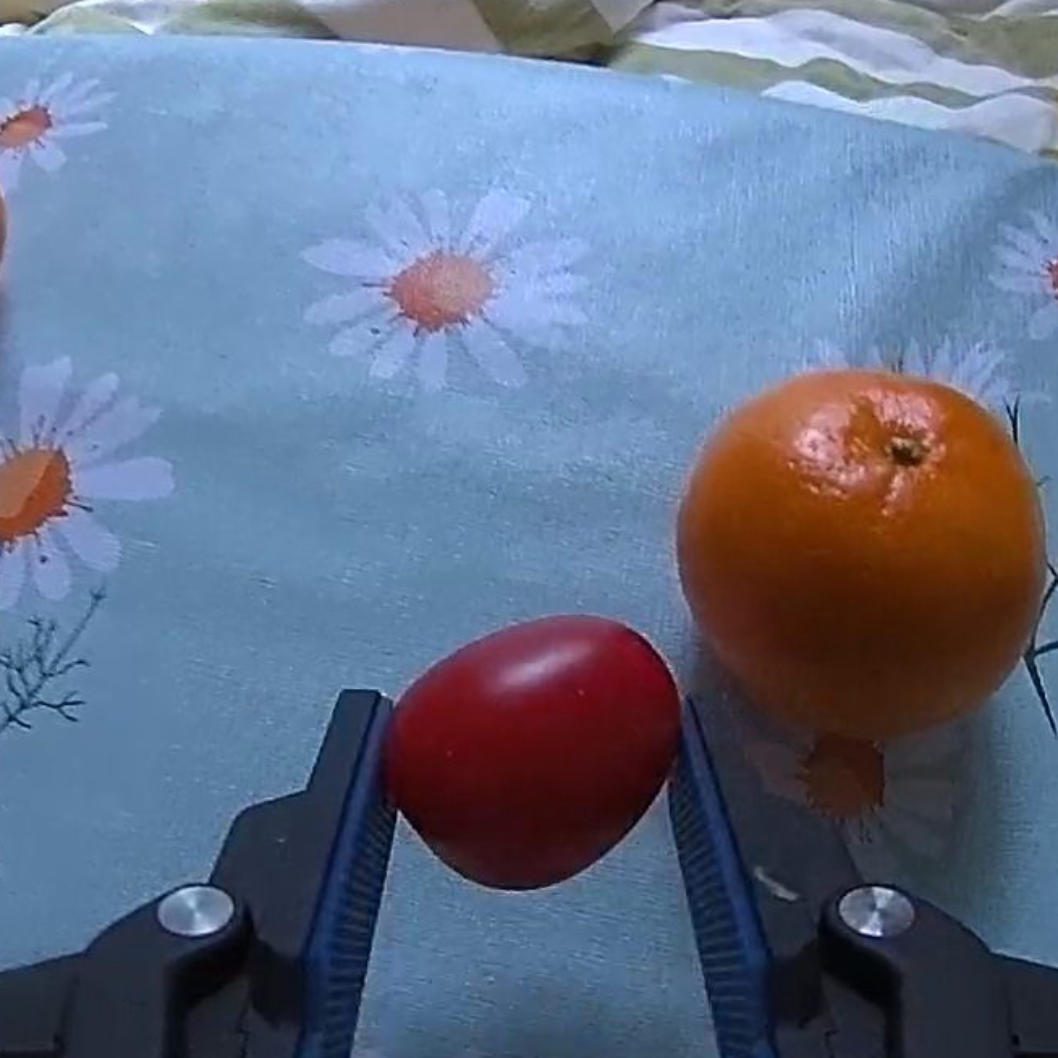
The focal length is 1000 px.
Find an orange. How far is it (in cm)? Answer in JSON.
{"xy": [859, 526], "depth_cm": 12.6}
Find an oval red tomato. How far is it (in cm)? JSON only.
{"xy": [526, 753], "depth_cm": 10.0}
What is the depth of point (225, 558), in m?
0.17
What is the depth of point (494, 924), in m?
0.14
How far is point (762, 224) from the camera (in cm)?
21.8
